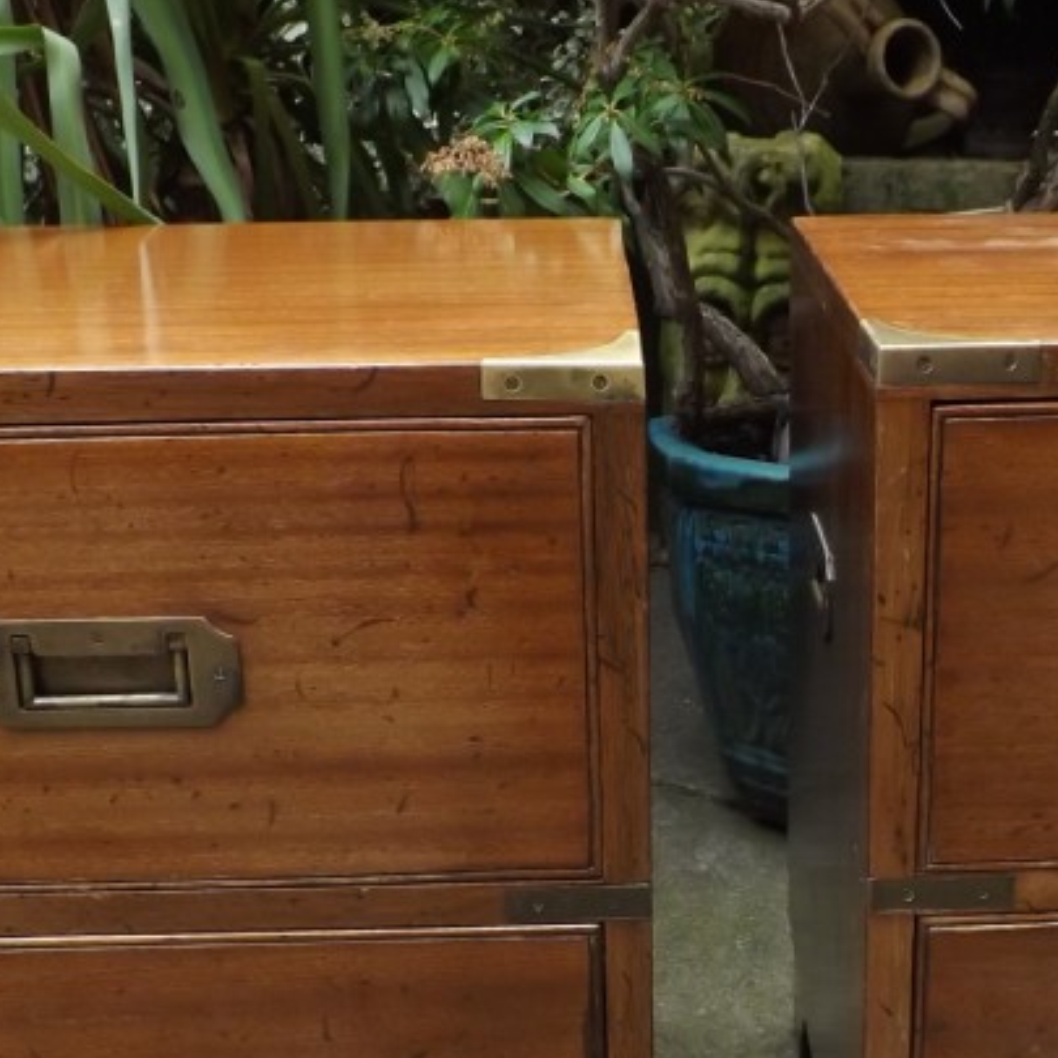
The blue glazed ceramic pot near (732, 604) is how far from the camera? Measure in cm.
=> I'd say 172.6 centimetres.
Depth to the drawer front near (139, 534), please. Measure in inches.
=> Looks like 39.4 inches.
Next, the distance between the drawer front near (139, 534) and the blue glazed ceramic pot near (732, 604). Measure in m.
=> 0.764 metres or so.
